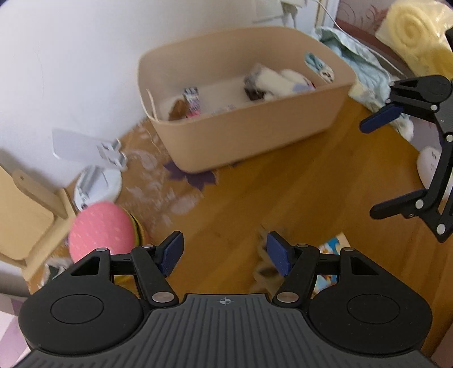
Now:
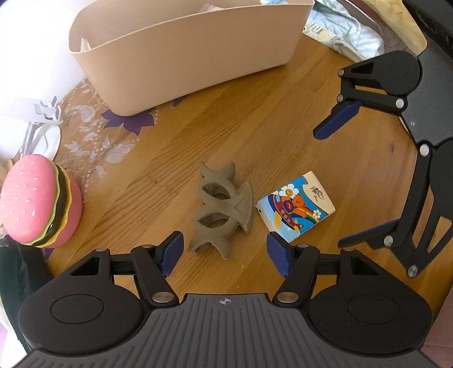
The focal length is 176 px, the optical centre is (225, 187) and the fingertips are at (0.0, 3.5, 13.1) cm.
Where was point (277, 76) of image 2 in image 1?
[318, 143]
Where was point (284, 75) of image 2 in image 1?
[324, 142]
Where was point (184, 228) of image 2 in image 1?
[243, 274]
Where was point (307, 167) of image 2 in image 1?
[340, 228]
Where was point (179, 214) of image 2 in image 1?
[238, 264]
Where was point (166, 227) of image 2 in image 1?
[225, 274]
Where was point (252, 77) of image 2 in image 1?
[297, 143]
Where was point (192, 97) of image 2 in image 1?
[248, 161]
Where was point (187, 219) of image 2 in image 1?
[245, 267]
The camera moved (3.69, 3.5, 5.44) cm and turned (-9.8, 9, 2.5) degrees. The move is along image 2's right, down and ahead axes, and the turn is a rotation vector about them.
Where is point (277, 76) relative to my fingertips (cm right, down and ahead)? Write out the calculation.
Match in image 1: (318, 143)
Lens distortion: too large to triangulate
Estimated depth ≈ 23.8 cm
Right of the camera ≈ 8.5 cm
Down from the camera ≈ -18.2 cm
From the fingertips = (right, down, depth) - fingertips = (8.5, -18.2, 23.8) - (0.0, 3.5, 13.1) = (8.5, -21.7, 10.7) cm
Between the fingers? no
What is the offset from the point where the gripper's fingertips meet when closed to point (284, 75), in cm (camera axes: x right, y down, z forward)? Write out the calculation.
Match in image 1: (324, 142)
Lens distortion: too large to triangulate
Estimated depth ≈ 23.6 cm
Right of the camera ≈ 9.7 cm
Down from the camera ≈ -18.6 cm
From the fingertips = (right, down, depth) - fingertips = (9.7, -18.6, 23.6) - (0.0, 3.5, 13.1) = (9.7, -22.1, 10.5) cm
Between the fingers? no
